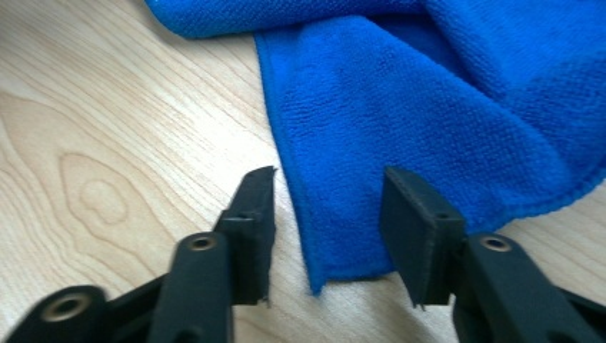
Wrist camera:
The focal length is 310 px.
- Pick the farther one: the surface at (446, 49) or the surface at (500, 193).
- The surface at (446, 49) lies farther out.
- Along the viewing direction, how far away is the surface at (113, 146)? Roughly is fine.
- Looks like 5 in.
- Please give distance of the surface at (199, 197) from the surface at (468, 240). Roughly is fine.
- 4 in or so.
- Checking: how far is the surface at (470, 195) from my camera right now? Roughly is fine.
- Around 4 in.
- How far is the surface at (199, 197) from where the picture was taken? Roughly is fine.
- The depth is 5 in.
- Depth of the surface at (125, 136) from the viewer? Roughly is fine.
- Maybe 5 in.
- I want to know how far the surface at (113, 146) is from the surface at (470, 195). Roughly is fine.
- Straight line: 5 in.
